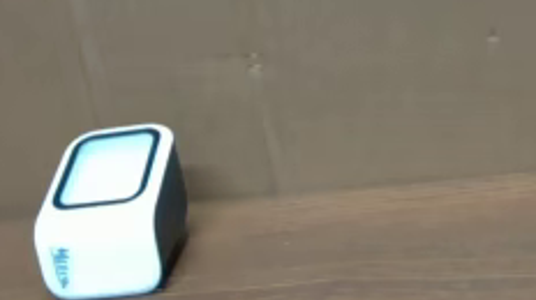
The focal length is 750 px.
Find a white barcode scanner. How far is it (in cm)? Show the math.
Position in the image: (114, 213)
Endpoints: (40, 212), (185, 212)
Span in pixels = 185 − 40 = 145 px
Actual span ≈ 10.6 cm
Depth = focal length × actual span ÷ span in pixels = 750 × 10.6 ÷ 145 = 54.8 cm
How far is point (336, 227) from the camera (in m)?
0.586
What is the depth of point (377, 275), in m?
0.509
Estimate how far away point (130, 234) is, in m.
0.521
